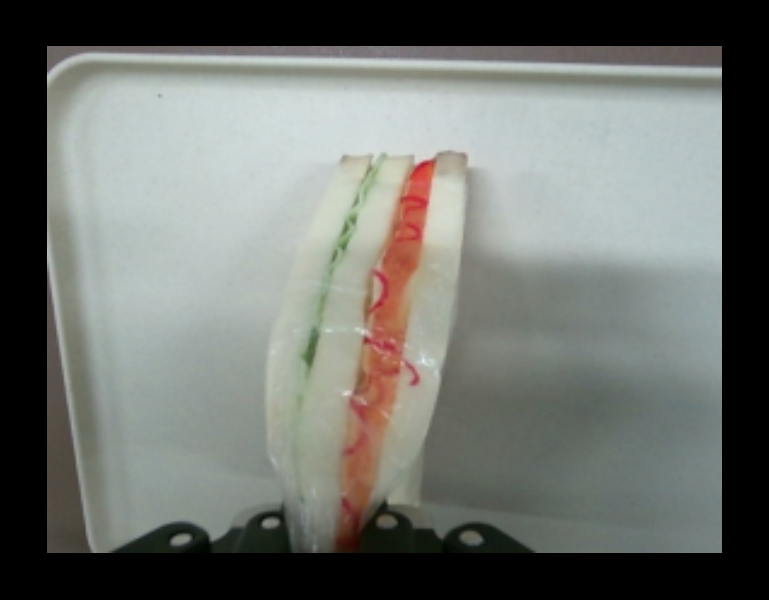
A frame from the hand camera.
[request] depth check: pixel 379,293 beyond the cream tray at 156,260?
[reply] Nope.
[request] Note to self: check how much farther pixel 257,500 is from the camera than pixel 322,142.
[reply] ~4.7 cm.
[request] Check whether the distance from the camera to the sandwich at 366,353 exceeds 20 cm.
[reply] Nope.
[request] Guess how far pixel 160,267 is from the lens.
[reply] ~23.2 cm.
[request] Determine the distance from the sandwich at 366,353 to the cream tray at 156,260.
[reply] ~14.3 cm.
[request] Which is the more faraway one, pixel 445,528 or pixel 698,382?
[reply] Pixel 445,528.
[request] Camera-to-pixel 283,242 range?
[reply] ~22.0 cm.
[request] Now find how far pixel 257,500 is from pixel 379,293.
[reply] ~16.5 cm.
